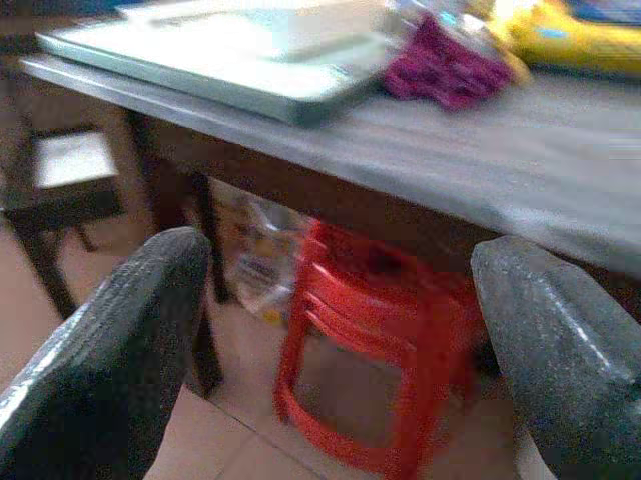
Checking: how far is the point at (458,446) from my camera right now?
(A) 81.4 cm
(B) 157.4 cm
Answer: (A) 81.4 cm
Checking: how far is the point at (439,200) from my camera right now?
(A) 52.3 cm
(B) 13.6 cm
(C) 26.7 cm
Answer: (C) 26.7 cm
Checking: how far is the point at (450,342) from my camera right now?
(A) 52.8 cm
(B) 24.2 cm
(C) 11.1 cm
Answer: (A) 52.8 cm
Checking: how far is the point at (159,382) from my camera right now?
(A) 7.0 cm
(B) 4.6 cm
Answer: (A) 7.0 cm
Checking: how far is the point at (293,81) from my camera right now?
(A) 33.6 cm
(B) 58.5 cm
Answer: (A) 33.6 cm
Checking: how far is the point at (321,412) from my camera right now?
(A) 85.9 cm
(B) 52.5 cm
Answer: (A) 85.9 cm
